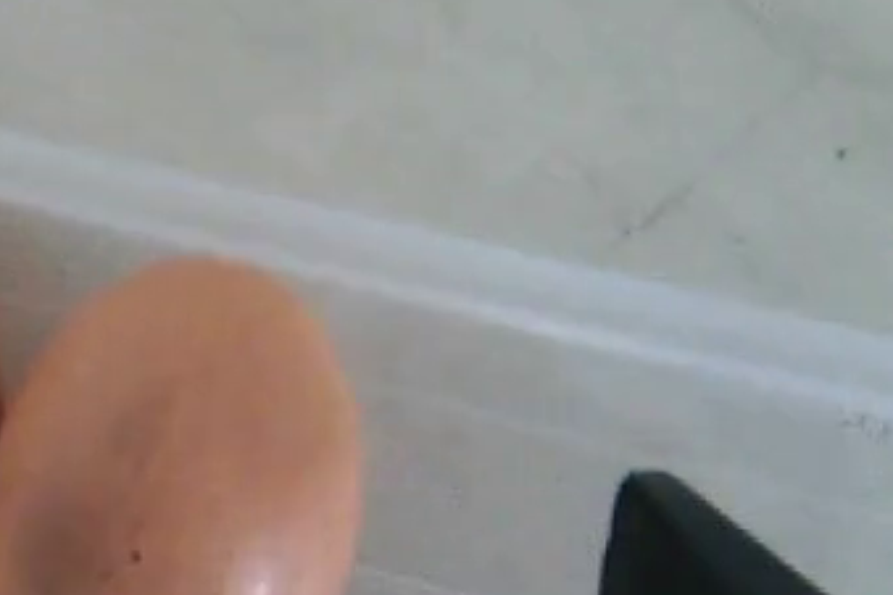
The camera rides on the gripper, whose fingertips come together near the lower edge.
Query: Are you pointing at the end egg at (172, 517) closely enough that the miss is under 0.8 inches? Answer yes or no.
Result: Yes
